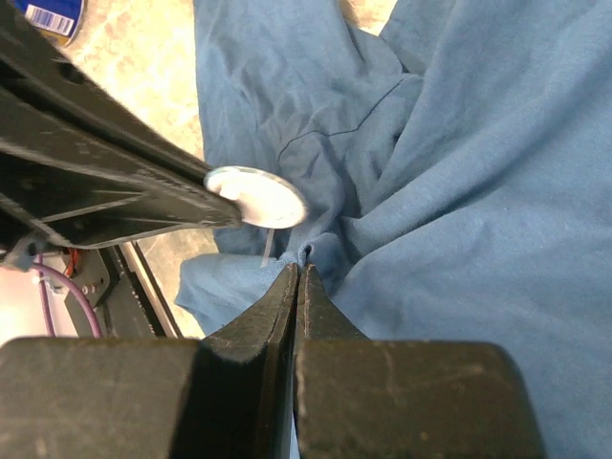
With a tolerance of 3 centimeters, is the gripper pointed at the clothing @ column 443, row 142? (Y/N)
N
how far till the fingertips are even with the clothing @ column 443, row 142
6.4 centimeters along the approach axis.
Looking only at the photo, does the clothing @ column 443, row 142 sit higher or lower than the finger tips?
The clothing @ column 443, row 142 is higher in the photo.
